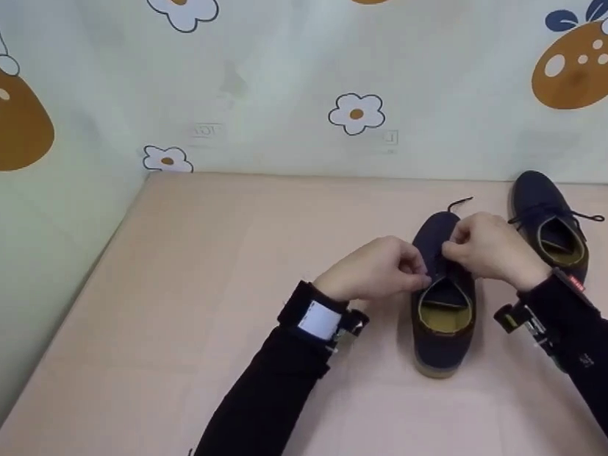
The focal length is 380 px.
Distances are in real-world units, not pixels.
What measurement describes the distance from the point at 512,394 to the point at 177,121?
658mm

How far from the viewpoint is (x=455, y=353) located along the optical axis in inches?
17.98

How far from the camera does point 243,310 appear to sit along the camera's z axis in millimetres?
581

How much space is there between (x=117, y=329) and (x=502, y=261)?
1.751 ft

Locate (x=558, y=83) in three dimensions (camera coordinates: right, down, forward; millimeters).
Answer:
(361, -207, 493)

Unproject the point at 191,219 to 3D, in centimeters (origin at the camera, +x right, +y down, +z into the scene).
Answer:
(-18.8, -1.4, 70.6)

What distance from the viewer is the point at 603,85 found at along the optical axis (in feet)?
1.58

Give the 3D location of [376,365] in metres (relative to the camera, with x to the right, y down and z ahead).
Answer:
(0.096, 0.182, 0.501)

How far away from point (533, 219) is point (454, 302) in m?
0.18

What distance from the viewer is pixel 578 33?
17.00 inches

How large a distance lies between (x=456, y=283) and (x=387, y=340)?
0.13 metres

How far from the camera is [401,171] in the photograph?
0.70 m

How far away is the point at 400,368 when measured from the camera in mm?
494

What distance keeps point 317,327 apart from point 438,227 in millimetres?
285

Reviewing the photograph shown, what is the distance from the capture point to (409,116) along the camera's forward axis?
0.59 meters

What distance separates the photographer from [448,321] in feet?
1.60

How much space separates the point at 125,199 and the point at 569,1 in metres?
0.73

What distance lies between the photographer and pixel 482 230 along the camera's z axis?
0.41 metres
